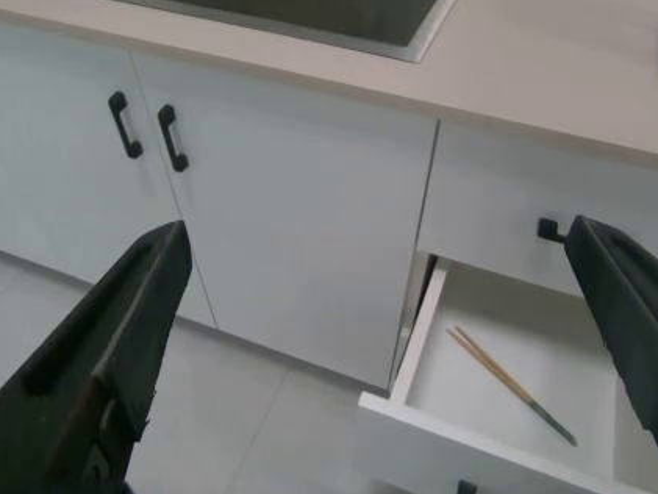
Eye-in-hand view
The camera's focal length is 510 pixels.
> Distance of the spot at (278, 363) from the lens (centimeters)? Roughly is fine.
119 cm.
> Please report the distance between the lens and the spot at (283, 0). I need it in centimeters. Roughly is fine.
67 cm.
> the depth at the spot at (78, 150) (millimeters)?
840 mm.
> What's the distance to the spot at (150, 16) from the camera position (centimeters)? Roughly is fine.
64 cm.
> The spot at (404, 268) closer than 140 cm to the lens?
Yes.
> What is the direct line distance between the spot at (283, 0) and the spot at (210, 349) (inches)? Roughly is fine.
32 in.
